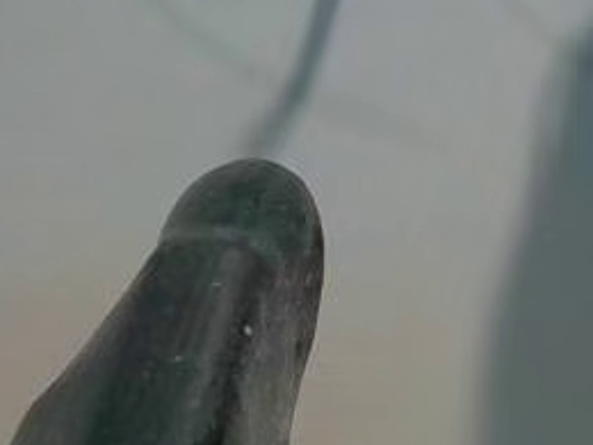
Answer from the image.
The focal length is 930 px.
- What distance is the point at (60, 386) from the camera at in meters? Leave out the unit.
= 0.070
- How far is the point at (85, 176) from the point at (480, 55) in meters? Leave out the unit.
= 0.074
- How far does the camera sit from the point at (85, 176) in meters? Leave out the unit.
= 0.161
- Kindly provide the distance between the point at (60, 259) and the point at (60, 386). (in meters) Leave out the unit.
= 0.096
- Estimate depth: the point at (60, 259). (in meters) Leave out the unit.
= 0.163
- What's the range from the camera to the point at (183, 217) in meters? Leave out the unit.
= 0.091
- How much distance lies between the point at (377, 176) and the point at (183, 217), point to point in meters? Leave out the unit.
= 0.086
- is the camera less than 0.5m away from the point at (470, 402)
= Yes.
